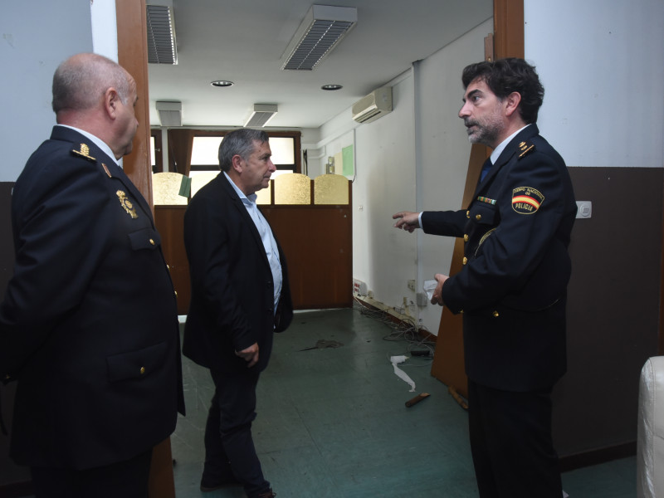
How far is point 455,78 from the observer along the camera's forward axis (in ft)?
13.3

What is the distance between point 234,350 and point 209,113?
242 inches

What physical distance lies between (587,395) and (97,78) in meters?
2.33

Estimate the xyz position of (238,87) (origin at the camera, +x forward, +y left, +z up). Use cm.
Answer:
(581, 112, 195)

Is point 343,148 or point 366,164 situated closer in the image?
point 366,164

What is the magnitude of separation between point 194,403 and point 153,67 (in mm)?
3406

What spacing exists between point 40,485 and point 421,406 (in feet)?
7.69

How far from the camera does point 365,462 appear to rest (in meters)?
2.38

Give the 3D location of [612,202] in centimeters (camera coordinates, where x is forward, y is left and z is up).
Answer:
(220, -130, 21)

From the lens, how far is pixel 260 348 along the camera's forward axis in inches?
75.9

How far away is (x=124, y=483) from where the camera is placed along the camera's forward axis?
1141 mm

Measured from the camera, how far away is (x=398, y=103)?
524 cm

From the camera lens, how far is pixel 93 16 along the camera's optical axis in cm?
164

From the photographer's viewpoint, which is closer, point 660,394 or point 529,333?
point 660,394

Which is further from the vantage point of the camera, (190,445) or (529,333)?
(190,445)

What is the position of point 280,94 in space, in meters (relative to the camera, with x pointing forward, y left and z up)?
(6.15, 0.65, 1.98)

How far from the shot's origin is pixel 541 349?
4.56ft

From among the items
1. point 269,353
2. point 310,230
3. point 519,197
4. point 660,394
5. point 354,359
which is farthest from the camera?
point 310,230

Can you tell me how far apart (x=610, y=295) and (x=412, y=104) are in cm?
315

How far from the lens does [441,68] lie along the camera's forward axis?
4.31 metres

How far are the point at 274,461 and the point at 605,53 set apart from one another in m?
2.49

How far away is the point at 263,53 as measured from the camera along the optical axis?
4550 mm

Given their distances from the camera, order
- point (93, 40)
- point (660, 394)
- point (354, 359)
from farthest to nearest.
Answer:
point (354, 359), point (93, 40), point (660, 394)
